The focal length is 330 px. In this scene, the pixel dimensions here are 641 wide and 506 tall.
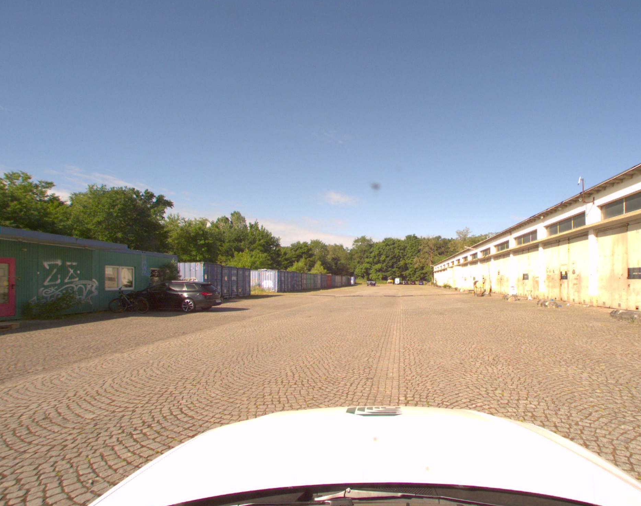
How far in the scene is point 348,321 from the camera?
1176 centimetres

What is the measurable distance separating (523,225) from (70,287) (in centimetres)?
2699

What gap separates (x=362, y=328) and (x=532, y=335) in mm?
4877

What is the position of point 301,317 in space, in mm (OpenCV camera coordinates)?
(-646, 2560, 13244)

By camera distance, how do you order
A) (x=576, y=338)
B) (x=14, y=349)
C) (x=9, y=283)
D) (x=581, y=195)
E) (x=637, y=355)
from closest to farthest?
(x=637, y=355)
(x=576, y=338)
(x=14, y=349)
(x=9, y=283)
(x=581, y=195)

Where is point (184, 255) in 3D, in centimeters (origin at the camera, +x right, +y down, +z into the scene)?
(-2204, 63, 5982)

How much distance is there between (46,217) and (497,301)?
4061 centimetres

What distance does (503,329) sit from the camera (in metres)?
8.82

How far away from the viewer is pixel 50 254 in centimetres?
1477

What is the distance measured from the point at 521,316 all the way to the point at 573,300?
780 centimetres

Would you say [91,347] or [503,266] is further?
[503,266]

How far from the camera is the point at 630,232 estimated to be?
475 inches

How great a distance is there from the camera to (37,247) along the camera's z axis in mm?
14246

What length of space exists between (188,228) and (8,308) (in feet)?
158

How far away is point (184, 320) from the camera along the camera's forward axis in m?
13.4

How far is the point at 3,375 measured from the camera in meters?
6.21

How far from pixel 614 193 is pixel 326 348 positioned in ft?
47.8

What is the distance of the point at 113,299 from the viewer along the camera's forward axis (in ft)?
57.6

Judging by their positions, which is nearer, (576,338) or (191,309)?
(576,338)

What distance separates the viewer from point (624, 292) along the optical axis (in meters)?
12.2

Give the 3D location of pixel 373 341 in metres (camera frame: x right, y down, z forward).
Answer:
(1.36, 2.20, 8.06)

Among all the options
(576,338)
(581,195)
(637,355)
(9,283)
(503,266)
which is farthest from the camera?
(503,266)

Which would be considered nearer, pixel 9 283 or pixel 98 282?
pixel 9 283
